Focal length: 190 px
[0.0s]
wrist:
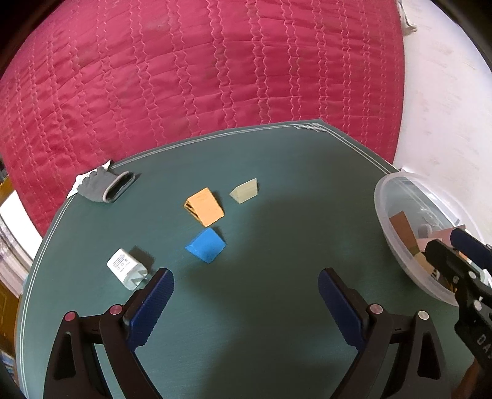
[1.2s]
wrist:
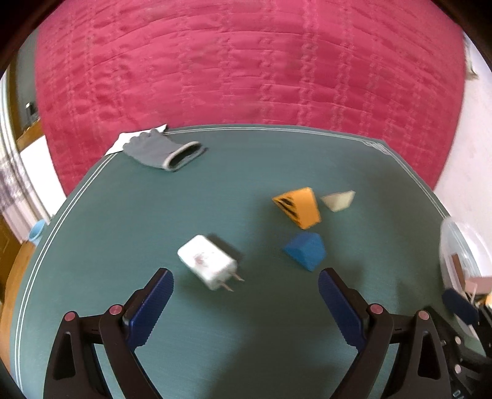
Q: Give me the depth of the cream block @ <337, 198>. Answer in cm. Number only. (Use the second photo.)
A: 20.9
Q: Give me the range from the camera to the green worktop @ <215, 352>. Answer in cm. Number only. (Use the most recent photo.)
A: 11.6
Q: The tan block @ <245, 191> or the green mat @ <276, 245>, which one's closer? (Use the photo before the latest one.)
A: green mat
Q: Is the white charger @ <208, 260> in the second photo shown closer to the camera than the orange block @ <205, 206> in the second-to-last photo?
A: Yes
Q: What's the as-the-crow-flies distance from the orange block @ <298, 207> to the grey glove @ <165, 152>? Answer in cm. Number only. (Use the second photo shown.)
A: 24.4
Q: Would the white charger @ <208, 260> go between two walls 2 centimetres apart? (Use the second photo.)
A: No
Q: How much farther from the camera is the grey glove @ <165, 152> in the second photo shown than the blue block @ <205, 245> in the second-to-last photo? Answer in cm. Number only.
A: 11.1
